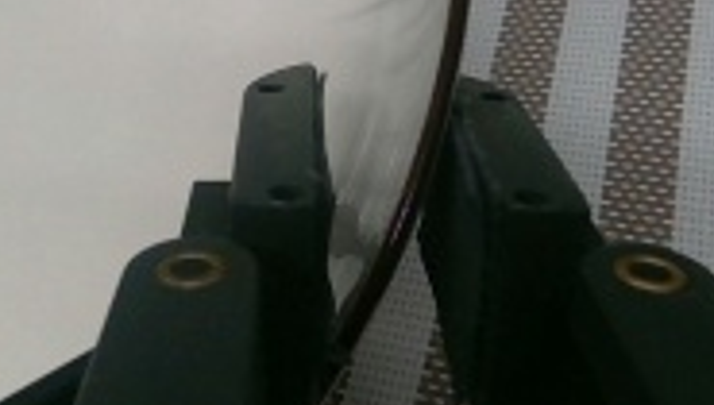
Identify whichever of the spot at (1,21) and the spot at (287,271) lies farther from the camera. spot at (1,21)
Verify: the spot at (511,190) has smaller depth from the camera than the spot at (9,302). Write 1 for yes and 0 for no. 1
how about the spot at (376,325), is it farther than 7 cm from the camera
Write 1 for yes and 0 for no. 1
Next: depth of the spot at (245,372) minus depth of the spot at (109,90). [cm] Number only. -8.3
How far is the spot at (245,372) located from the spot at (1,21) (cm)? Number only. 12.5
